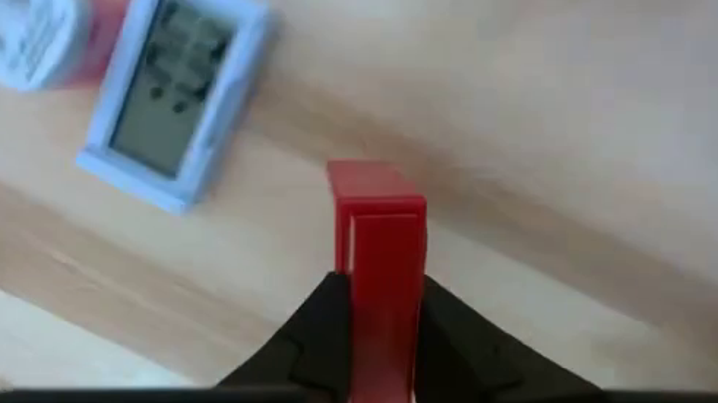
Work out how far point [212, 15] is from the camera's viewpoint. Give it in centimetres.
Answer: 12.2
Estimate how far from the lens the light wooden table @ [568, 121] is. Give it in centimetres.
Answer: 13.9
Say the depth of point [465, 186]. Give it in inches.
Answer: 5.7
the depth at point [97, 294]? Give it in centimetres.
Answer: 15.8
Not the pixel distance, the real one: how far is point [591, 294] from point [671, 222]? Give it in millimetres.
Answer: 31
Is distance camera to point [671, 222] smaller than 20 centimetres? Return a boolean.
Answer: True
